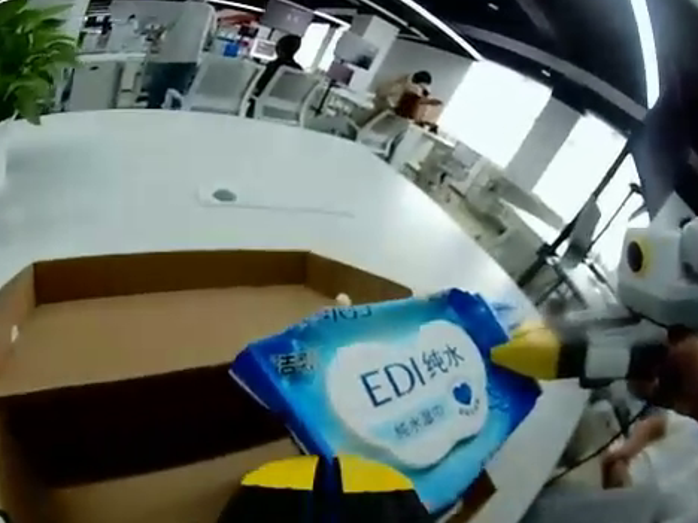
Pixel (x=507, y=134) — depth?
414.8cm.
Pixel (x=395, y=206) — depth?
77.9cm.
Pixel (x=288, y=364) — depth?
12.8cm.
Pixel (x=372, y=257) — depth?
52.3cm.
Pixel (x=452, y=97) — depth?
467.4cm.
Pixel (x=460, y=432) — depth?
13.8cm.
